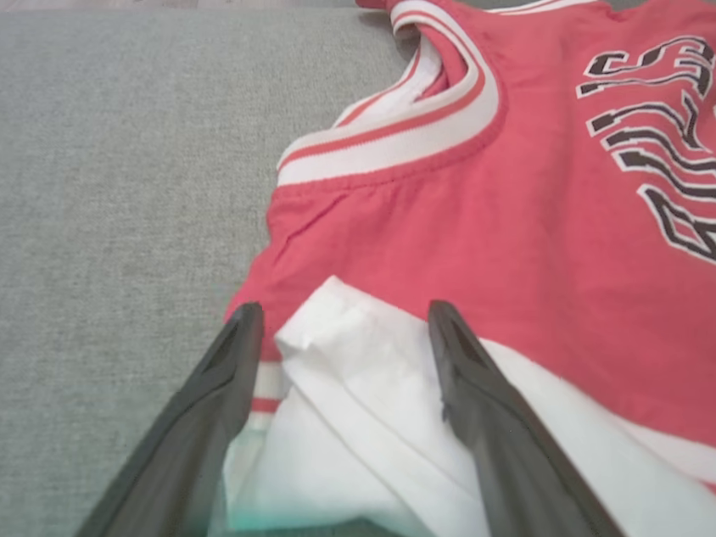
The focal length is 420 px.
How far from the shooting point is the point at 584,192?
0.487 feet

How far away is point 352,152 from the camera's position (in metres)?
0.134

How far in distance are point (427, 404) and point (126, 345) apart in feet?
0.268

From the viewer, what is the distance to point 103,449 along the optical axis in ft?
0.311

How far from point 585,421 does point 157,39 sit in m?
0.255

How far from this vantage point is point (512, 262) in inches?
4.73

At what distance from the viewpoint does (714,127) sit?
0.188 m

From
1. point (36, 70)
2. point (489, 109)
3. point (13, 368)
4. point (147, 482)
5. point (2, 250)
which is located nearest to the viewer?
point (147, 482)

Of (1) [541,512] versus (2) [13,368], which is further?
(2) [13,368]

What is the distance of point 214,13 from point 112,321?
8.30 inches

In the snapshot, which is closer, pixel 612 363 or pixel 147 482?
pixel 147 482

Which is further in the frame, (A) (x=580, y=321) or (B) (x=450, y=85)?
(B) (x=450, y=85)

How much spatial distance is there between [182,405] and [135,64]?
0.635 ft

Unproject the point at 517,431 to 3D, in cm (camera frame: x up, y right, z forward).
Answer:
(-2.8, 2.8, 7.1)

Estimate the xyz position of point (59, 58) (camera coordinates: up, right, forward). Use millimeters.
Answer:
(106, -149, 200)

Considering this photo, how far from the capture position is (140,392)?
0.103m

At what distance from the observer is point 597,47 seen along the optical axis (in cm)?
22.6

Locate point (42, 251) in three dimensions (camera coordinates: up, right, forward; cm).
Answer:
(0.6, -10.0, 12.7)

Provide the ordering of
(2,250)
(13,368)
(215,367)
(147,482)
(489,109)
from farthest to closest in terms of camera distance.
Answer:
(489,109)
(2,250)
(13,368)
(215,367)
(147,482)

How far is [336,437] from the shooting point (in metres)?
0.092

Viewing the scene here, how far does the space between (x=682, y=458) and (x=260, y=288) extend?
4.46 inches

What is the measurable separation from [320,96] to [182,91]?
62mm

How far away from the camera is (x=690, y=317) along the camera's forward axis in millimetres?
120
